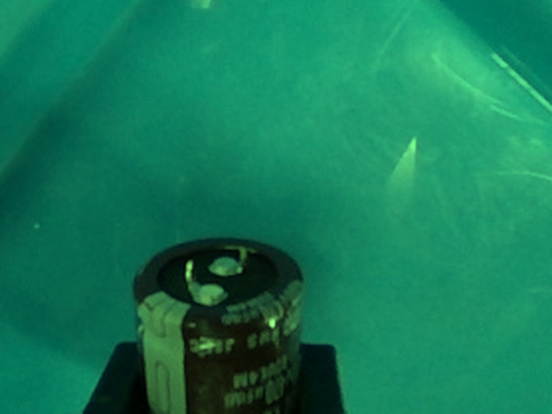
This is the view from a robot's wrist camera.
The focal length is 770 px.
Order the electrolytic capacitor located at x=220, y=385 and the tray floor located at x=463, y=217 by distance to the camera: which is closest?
The electrolytic capacitor.
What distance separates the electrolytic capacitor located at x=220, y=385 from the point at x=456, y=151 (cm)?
6.9 centimetres.
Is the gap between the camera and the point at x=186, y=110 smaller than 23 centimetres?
Yes.
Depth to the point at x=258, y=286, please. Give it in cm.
14.0 centimetres.
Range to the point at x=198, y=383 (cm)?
13.3 centimetres.
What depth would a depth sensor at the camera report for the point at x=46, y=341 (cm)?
17.5 centimetres.
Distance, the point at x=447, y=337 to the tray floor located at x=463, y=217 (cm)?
2.9 centimetres.
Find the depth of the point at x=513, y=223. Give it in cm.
16.8 centimetres.
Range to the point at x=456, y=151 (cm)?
16.2 centimetres.
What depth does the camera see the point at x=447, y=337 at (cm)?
17.8 centimetres.
